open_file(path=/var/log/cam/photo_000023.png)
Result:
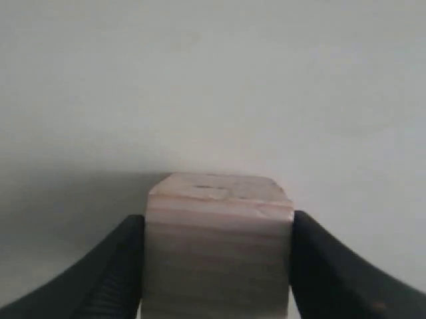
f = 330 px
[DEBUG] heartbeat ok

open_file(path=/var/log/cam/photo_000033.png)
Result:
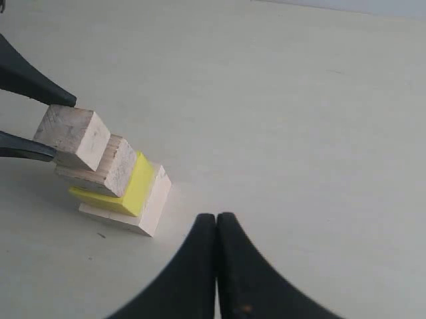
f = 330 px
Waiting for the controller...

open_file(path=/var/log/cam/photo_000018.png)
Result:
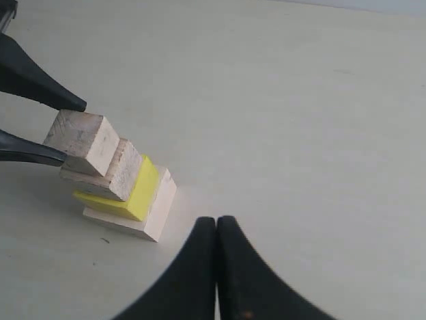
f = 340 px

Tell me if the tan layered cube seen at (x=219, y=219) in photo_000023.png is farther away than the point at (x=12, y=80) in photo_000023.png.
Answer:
No
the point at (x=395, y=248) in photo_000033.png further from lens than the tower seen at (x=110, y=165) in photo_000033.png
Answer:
Yes
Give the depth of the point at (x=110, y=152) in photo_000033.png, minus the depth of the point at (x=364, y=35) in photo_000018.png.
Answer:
-10.7 inches
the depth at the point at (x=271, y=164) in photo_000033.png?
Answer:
Approx. 19.2 inches
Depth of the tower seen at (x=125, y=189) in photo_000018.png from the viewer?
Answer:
Approx. 13.0 inches
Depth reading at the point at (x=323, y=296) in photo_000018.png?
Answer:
Approx. 16.6 inches
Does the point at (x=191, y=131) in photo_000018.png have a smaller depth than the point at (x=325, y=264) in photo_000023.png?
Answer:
No
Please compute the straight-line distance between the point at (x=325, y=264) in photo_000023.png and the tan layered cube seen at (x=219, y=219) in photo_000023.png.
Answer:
Approx. 1.4 inches
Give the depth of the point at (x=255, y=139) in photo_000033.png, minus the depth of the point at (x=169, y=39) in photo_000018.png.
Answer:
-3.6 inches
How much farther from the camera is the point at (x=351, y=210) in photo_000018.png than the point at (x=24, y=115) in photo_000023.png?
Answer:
11.8 inches
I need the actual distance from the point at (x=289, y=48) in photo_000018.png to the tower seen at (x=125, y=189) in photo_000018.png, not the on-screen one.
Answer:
Approx. 15.5 inches
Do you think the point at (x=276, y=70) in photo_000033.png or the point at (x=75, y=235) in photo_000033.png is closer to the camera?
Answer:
The point at (x=75, y=235) in photo_000033.png
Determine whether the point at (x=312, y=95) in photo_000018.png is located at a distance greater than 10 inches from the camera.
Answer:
Yes
